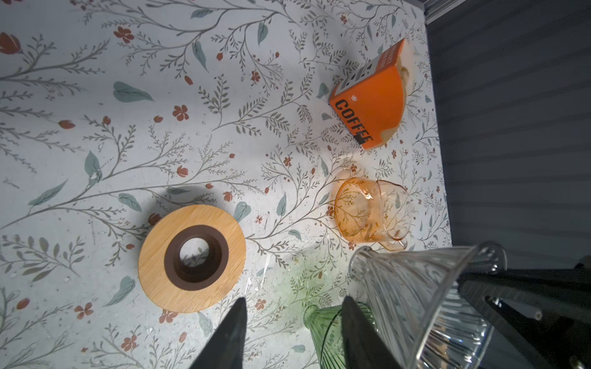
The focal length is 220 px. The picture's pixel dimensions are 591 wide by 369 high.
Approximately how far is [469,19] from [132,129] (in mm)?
761

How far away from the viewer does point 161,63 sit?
0.753 ft

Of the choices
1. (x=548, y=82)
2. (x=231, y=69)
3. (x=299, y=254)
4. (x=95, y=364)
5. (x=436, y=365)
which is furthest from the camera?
(x=548, y=82)

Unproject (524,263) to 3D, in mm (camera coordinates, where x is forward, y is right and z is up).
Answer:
(538, 566, -184)

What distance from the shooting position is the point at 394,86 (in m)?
0.283

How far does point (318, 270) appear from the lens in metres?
0.334

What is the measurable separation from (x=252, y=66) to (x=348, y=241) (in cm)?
29.3

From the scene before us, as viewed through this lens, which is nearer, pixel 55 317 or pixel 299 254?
pixel 55 317

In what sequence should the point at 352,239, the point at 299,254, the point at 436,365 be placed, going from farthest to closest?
the point at 352,239
the point at 299,254
the point at 436,365

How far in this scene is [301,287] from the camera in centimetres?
31.5

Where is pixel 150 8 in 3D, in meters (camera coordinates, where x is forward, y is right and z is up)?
(0.226, -0.152, 0.172)

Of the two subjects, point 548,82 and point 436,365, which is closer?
point 436,365

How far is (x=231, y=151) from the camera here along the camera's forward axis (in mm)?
267

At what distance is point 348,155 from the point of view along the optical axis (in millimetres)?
383

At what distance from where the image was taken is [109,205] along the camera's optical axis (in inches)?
7.87

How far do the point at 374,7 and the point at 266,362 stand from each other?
1.987 feet

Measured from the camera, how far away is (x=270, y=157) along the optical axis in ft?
0.974

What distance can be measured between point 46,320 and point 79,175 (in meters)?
0.114

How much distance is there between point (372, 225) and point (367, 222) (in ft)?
0.051

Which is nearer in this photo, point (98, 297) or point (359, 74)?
point (98, 297)

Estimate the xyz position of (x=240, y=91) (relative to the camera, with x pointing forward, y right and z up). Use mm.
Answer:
(278, -70, 111)

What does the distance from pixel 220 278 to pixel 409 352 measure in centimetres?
18.2

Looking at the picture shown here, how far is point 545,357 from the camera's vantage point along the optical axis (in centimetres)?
13.8
